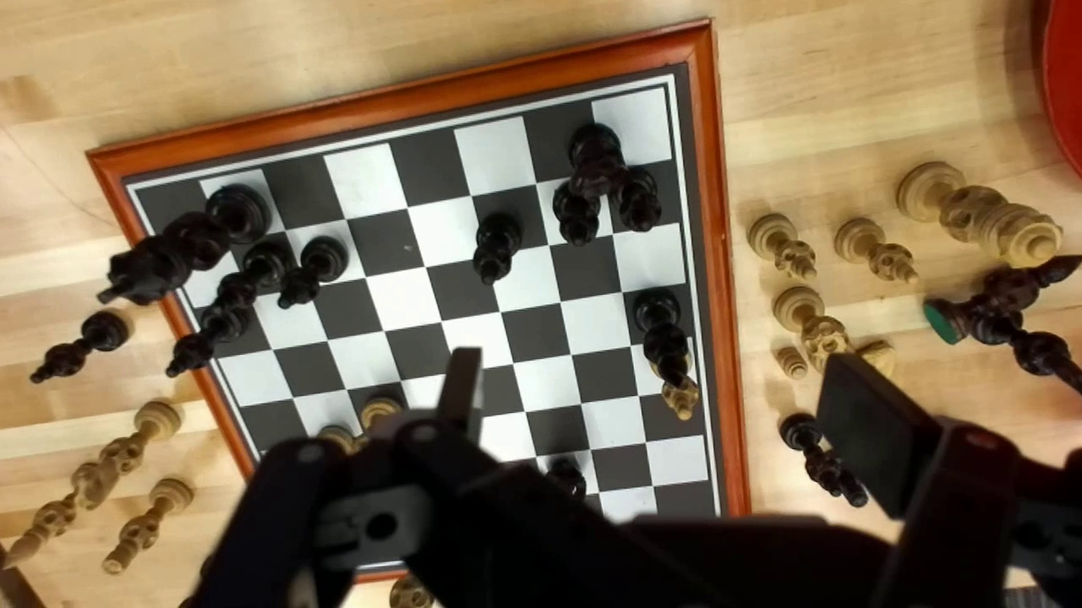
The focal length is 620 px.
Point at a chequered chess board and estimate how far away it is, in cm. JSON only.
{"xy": [396, 187], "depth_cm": 36.9}
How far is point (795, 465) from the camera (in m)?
0.464
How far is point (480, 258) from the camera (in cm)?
33.2
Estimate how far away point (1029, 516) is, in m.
0.110
